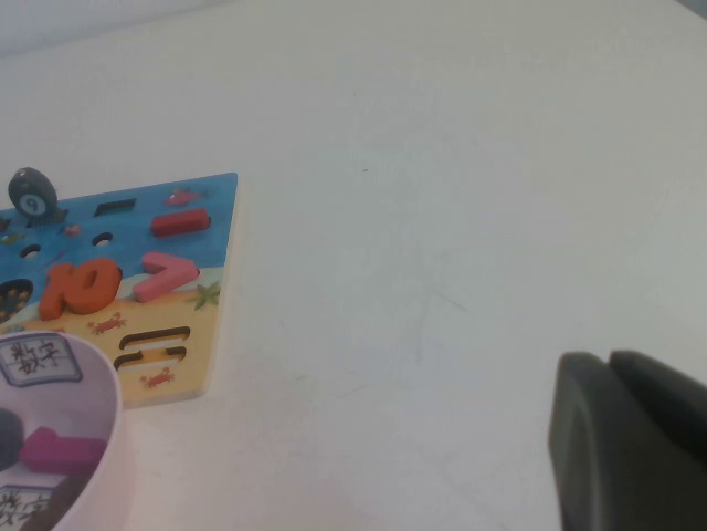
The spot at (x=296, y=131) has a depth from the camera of 19.0 inches.
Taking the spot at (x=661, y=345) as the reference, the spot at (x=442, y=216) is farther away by 3.9 inches.
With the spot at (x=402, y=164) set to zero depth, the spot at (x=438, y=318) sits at -4.2 inches.
